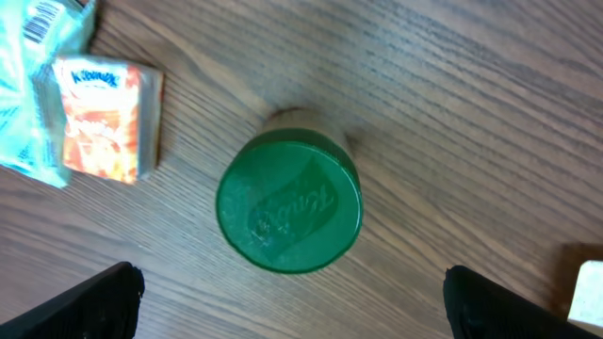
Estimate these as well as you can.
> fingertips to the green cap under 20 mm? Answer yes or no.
No
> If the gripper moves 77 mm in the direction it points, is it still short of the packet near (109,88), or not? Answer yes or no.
Yes
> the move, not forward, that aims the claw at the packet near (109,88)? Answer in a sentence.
Relative to where the gripper currently aims, the packet near (109,88) lies 111 mm to the left and 40 mm up.
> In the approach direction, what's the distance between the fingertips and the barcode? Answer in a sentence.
The forward offset of the barcode from the gripper's fingertips along the gripper's axis is 116 mm.
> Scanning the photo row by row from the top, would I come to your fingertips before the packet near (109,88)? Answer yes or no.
No.
